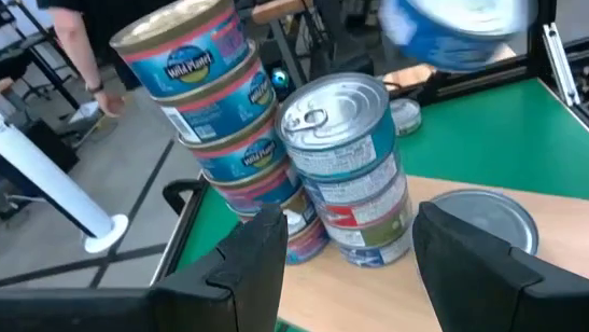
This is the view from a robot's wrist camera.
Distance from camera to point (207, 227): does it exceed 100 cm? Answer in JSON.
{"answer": false}
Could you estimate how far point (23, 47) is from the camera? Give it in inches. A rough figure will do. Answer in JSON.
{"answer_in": 145}
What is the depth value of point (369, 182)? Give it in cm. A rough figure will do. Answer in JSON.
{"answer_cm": 25}
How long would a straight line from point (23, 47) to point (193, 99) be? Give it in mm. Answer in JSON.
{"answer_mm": 4514}
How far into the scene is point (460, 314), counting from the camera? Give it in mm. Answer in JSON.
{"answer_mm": 75}
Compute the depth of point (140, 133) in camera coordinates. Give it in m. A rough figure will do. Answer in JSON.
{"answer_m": 3.42}
